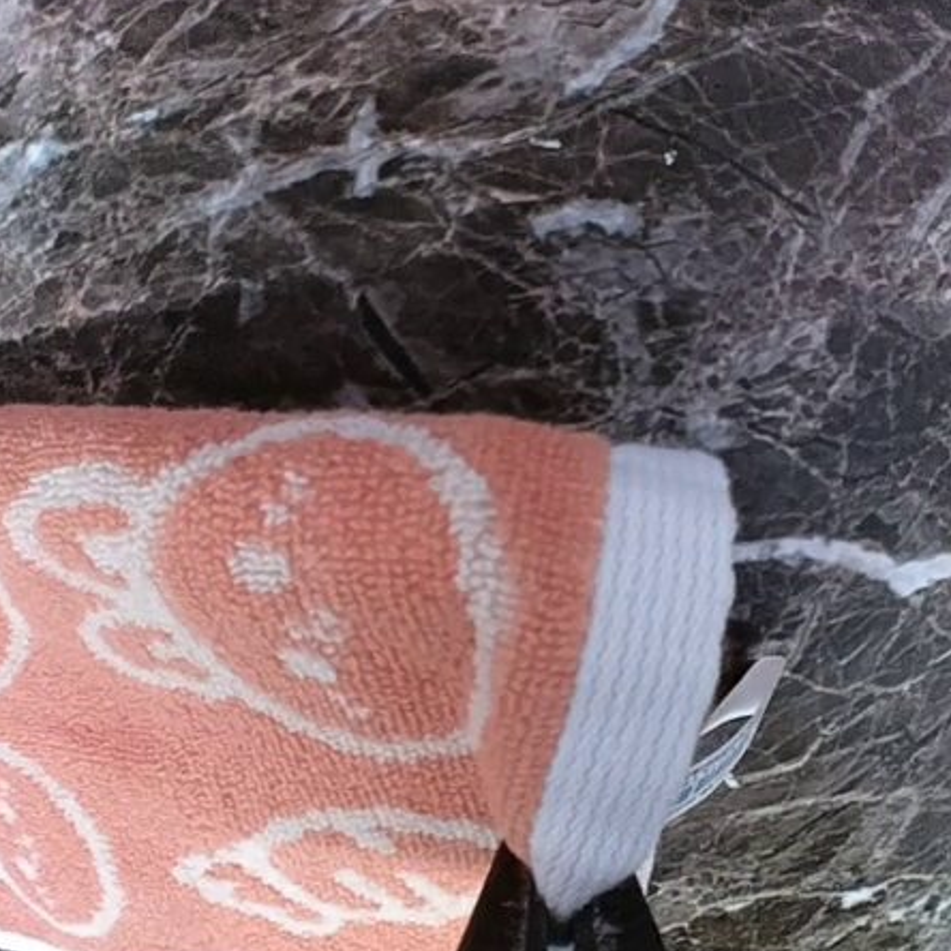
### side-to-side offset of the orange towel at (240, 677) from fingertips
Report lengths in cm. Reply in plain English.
Relative to the jaws, the side-to-side position of the orange towel at (240, 677) is 4.4 cm left.

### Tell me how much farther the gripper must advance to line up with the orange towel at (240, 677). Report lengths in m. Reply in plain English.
Moving straight along its axis, the tool tip reaches the level of the orange towel at (240, 677) after 0.010 m.

